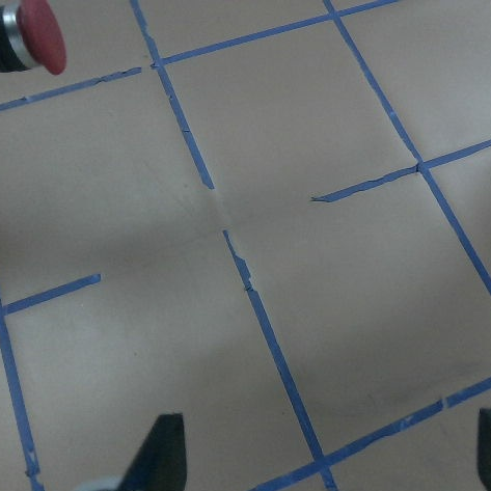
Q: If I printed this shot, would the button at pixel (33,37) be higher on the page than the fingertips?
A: Yes.
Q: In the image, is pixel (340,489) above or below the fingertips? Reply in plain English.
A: In the image, pixel (340,489) is below the fingertips.
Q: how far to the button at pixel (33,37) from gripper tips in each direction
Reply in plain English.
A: 135 millimeters left, 150 millimeters up and 85 millimeters forward to reach the button at pixel (33,37).
